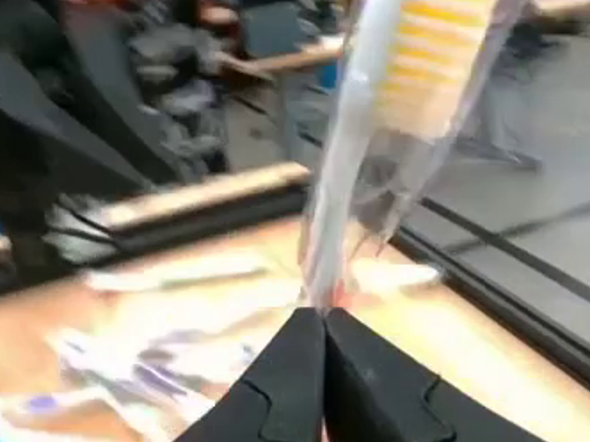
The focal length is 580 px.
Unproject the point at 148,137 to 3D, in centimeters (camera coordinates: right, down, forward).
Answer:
(-5.3, -3.0, 20.6)

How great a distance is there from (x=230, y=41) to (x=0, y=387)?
1.95m

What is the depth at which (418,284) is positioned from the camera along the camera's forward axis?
52.9 cm

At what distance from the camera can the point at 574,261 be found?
208.6 cm

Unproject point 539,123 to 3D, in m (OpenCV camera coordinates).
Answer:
(1.418, -0.569, 3.453)

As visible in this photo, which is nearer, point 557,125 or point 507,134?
point 507,134

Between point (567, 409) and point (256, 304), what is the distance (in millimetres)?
263

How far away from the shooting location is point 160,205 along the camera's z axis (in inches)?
28.81

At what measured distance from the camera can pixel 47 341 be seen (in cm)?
50.5

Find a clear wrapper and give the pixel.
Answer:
(402, 70)

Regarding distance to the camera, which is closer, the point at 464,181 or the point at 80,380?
the point at 80,380

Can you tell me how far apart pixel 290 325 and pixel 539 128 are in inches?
142.49

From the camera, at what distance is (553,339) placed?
1.399 feet

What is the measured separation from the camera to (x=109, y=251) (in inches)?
24.38

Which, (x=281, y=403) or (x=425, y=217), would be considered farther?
(x=425, y=217)

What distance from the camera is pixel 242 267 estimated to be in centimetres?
59.4

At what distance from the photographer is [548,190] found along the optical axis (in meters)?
2.63

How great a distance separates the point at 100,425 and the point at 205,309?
0.15 metres
